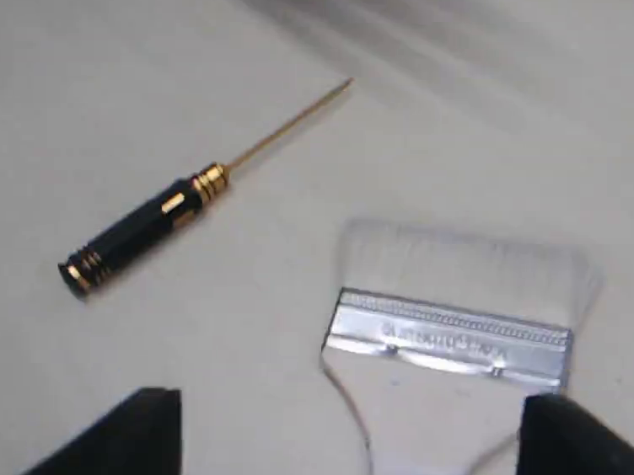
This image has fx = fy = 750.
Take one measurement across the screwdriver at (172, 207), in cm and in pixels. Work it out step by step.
Physical span ≈ 17.3 cm
Endpoints: (67, 284), (351, 78)
Apparent span = √((351 - 67)² + (284 - 78)²) = 351 px
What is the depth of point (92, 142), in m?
0.385
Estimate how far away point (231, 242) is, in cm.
34.0
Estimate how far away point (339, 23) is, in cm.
41.2
